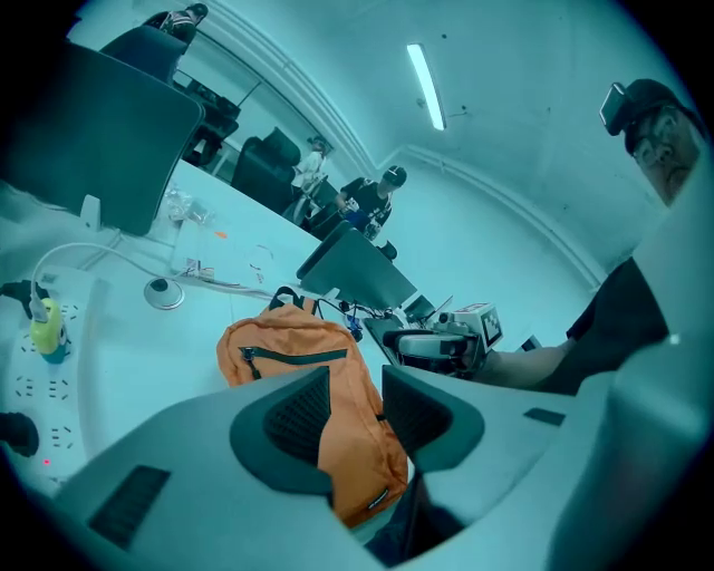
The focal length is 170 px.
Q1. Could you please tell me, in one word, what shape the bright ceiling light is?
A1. Rectangular

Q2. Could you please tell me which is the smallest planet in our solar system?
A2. Mercury

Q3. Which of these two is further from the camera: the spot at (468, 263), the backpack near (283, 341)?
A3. spot at (468, 263)

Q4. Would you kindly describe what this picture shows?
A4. A wide-angle, teal-tinted view from a gripper shows an orange backpack on a white table, with monitors, a power strip and several people in the room around it.

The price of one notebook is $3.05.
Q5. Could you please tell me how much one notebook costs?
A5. One notebook costs $3.05.

